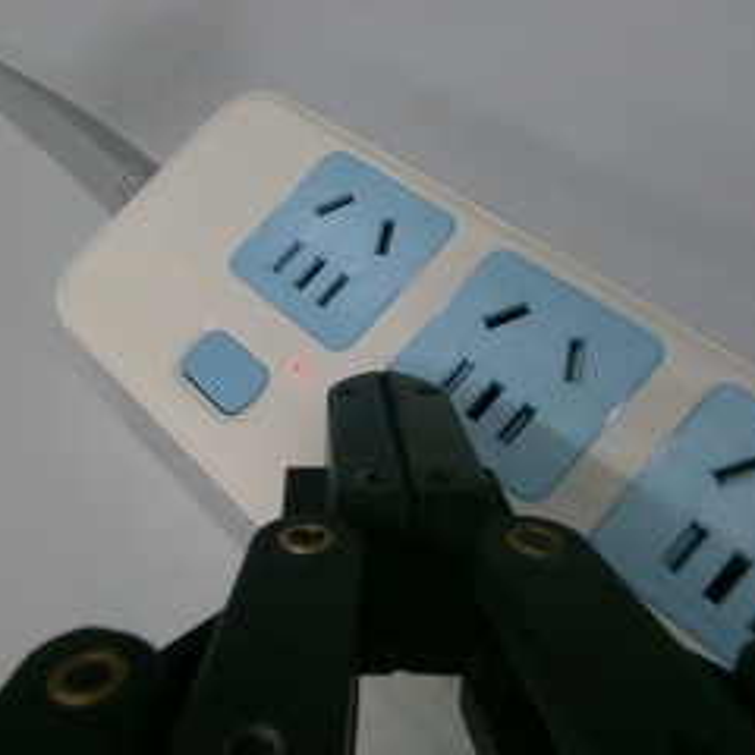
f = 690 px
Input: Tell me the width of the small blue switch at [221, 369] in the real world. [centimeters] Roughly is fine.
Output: 1
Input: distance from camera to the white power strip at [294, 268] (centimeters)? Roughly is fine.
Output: 13
